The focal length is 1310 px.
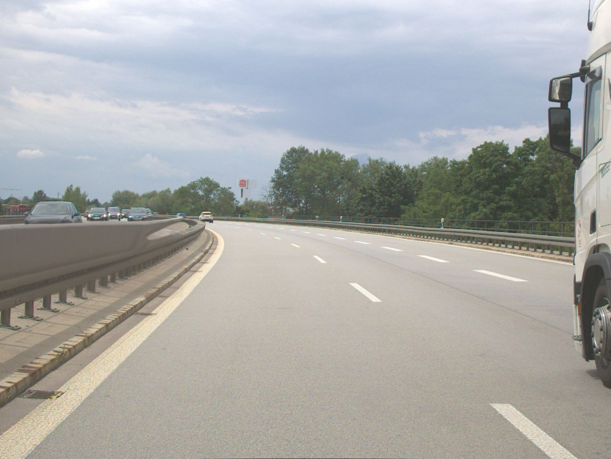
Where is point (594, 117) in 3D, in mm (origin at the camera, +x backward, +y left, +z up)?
(-10811, -2382, 918)

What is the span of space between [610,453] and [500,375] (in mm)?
4011

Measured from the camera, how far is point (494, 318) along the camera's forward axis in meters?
18.6

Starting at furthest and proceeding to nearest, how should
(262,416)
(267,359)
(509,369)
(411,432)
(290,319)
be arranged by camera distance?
1. (290,319)
2. (267,359)
3. (509,369)
4. (262,416)
5. (411,432)

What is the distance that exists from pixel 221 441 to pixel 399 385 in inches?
121

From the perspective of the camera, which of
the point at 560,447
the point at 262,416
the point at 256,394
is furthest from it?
the point at 256,394

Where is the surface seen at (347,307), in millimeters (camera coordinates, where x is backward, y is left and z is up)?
(-20815, -673, -1225)

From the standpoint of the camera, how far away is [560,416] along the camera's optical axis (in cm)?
987

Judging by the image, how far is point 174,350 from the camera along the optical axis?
14221mm

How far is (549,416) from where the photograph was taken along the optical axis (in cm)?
976

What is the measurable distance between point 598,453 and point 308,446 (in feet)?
6.07

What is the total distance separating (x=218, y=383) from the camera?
38.0 ft

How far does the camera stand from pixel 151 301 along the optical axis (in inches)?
803

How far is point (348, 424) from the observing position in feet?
30.7

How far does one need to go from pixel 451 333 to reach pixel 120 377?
5.64 m

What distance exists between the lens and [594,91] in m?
10.8

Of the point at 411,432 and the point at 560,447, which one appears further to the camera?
the point at 411,432

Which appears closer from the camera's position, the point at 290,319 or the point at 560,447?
the point at 560,447

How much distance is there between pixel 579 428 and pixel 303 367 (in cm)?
404

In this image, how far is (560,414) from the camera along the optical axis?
390 inches

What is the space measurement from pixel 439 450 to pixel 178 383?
3791 millimetres

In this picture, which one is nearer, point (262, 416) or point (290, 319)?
point (262, 416)

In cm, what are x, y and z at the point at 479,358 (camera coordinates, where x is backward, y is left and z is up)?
(-1366, -181, -133)
